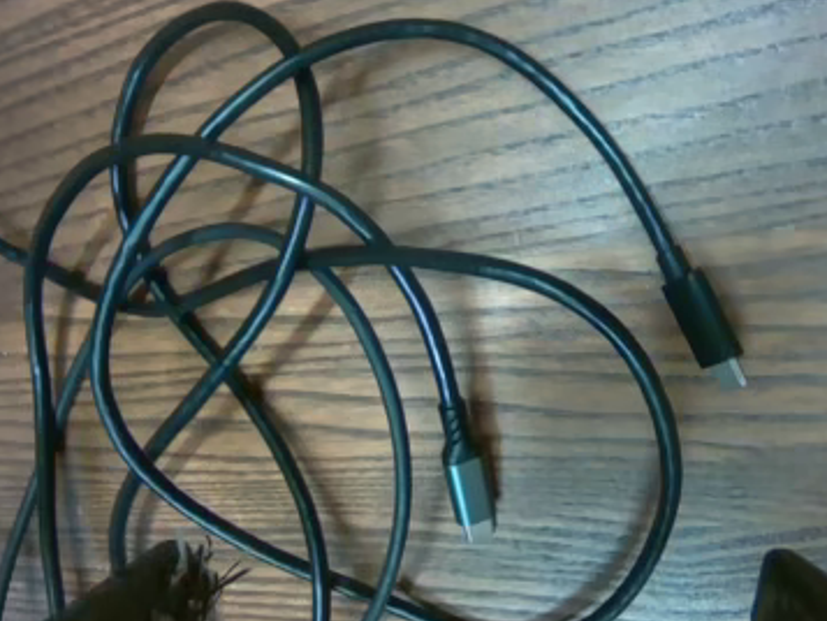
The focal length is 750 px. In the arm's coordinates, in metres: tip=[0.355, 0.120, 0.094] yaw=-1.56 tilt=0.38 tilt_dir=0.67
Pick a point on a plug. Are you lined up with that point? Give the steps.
Plug: at (469, 485)
Where the gripper would land: (586, 394)
Error right in the picture ~ -0.029 m
Error up in the picture ~ -0.025 m
Picture right, in the arm's axes = (cos(yaw), sin(yaw)) = (cos(-1.56), sin(-1.56)) = (0.011, -1.000)
Picture up, in the arm's axes = (-sin(yaw), cos(yaw)) = (1.000, 0.011)
Move = error right * picture right + error up * picture up = -0.029 * (0.011, -1.000) + (-0.025) * (1.000, 0.011) = (-0.025, 0.029) m
Goal = tip + move = (0.355, 0.120) + (-0.025, 0.029) = (0.330, 0.149) m
Distance to move = sqrt((-0.025)**2 + 0.029**2) = 0.038 m
Lined up (within 0.02 m)? 0.038 >= 0.02, so no
